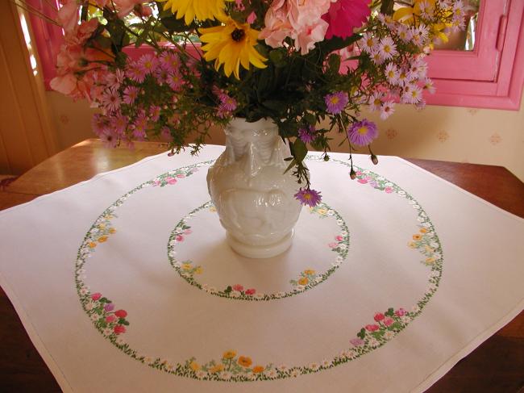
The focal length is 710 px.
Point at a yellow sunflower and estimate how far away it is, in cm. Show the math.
Pixel: (231, 46)
Endpoints: (198, 31), (265, 60)
Size in the image = sqrt((265 - 198)^2 + (60 - 31)^2) = 73 px
Actual size ≈ 9.8 cm
Depth = focal length * actual size / size in the image = 710 * 9.8 / 73 = 95.3 cm
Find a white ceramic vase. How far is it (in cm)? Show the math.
Pixel: (254, 190)
Endpoints: (243, 119), (262, 257)
Size in the image = sqrt((262 - 243)^2 + (257 - 119)^2) = 139 px
Actual size ≈ 23.5 cm
Depth = focal length * actual size / size in the image = 710 * 23.5 / 139 = 120.0 cm
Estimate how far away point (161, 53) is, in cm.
107.4
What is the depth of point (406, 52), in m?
1.073
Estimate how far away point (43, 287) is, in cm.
120.6
